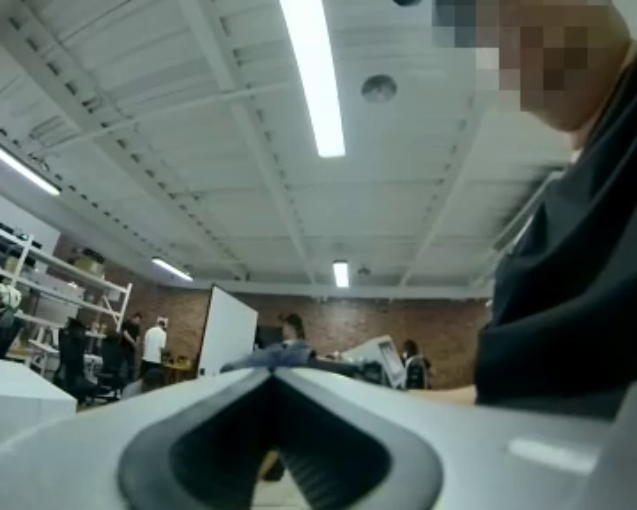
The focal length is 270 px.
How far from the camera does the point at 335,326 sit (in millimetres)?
4669

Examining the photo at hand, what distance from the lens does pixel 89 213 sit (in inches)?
114.63

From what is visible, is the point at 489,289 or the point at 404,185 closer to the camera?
the point at 404,185

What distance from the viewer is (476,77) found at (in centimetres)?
151.5

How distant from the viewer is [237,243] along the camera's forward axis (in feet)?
13.383

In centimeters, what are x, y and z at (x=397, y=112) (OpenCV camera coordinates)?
(60.7, -102.4, 184.2)

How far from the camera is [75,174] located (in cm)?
231.2

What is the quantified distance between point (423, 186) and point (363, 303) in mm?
2657

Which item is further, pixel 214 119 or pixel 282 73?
pixel 214 119

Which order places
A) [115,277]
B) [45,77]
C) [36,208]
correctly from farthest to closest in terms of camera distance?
[115,277] > [36,208] > [45,77]

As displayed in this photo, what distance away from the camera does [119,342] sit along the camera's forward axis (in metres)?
2.917

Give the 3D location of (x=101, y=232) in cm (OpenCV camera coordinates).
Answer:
(-334.7, -32.1, 331.8)

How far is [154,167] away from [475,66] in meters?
2.911

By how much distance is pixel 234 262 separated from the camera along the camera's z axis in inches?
177.43

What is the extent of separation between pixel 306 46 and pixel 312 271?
3.745 m

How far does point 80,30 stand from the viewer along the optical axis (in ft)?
3.194

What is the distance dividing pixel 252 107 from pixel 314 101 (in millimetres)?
629

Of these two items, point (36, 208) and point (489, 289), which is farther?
point (489, 289)

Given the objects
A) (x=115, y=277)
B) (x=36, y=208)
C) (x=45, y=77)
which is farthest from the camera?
(x=115, y=277)

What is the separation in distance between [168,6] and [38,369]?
3.552 meters

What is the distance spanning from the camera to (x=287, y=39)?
4.316 feet

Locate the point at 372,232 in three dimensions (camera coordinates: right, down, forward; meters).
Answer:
(0.712, -0.287, 3.580)

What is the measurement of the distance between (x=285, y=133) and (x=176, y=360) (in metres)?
4.225
